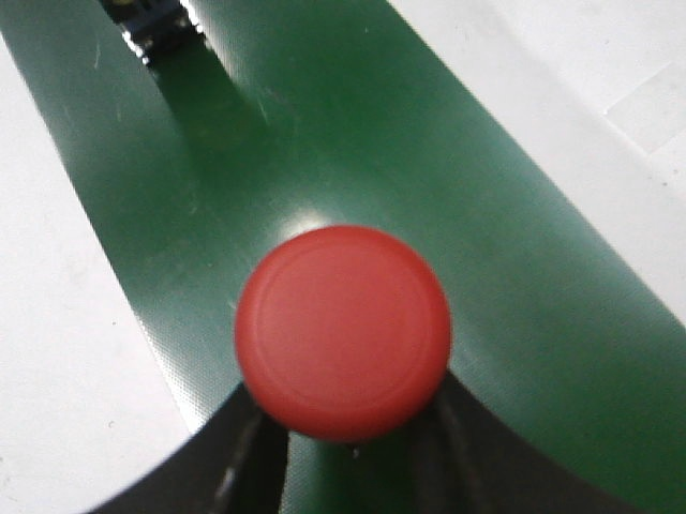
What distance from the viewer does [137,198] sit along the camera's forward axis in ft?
0.677

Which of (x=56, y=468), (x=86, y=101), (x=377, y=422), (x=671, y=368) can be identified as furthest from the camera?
(x=56, y=468)

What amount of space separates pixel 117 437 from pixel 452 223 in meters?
0.184

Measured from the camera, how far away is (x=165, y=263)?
195 millimetres

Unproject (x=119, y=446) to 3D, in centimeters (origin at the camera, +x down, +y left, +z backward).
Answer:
(9.3, 10.2, -24.6)

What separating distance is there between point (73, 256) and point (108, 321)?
4.4cm

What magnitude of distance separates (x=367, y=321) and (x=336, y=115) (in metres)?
0.141

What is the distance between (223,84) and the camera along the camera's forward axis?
0.719 feet

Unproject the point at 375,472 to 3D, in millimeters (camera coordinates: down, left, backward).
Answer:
(69, -11, -161)

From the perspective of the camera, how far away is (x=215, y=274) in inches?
7.49

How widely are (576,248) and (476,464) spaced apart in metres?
0.123

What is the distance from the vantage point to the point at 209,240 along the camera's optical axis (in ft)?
0.642

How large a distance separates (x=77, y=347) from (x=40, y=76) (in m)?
0.129

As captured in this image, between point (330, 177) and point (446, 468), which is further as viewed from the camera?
point (330, 177)

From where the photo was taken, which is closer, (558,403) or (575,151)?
(558,403)

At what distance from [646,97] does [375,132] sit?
157mm

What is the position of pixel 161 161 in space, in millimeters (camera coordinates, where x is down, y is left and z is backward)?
(-33, 71, -210)

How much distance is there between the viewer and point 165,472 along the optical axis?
70mm

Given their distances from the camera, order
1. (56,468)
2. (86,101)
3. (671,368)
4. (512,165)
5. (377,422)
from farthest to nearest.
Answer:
(56,468)
(86,101)
(512,165)
(671,368)
(377,422)

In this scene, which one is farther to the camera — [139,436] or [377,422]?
[139,436]

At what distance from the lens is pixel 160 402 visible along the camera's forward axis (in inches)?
9.86

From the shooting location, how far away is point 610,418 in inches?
6.14

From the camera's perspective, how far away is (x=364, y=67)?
0.211m
